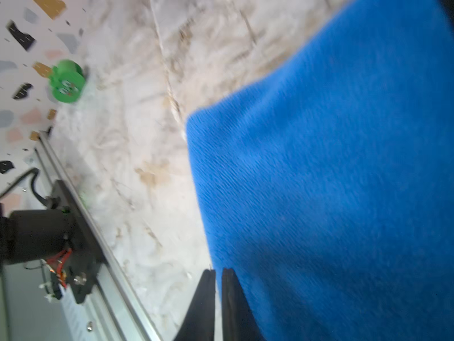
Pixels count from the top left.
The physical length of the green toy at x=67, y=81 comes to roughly 7 cm.
